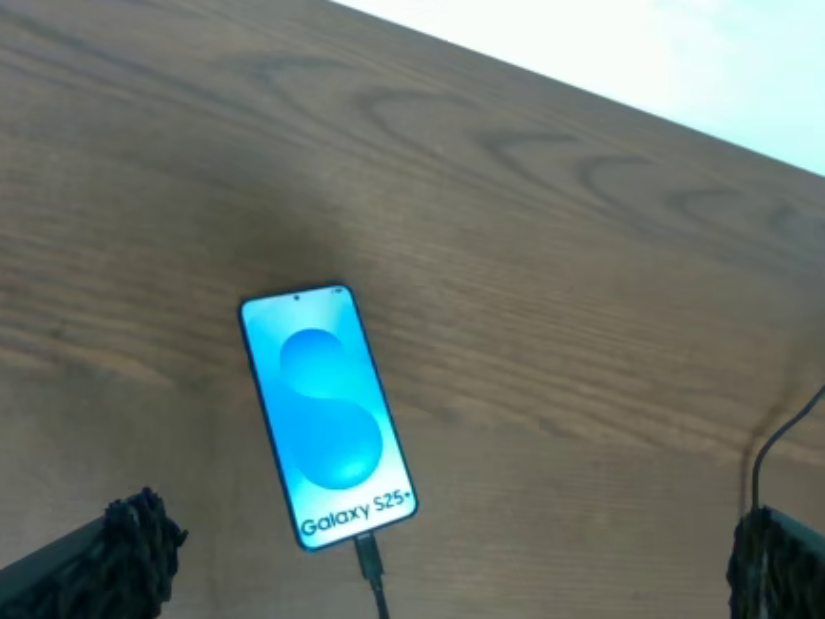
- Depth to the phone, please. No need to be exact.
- 14 in
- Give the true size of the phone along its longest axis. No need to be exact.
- 6 in
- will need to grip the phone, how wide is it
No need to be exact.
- 3 in
